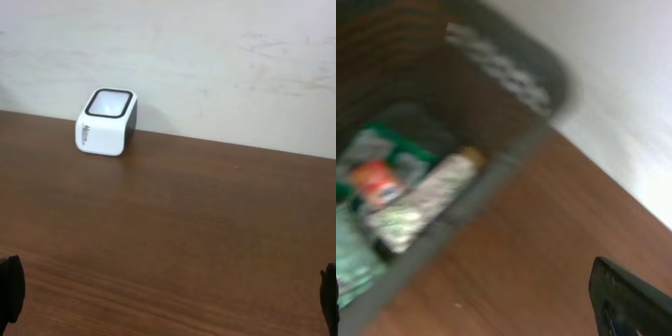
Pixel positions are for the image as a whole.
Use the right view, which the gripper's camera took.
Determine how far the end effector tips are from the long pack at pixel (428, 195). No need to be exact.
0.40 m.
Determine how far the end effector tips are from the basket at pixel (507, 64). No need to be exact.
0.37 m.
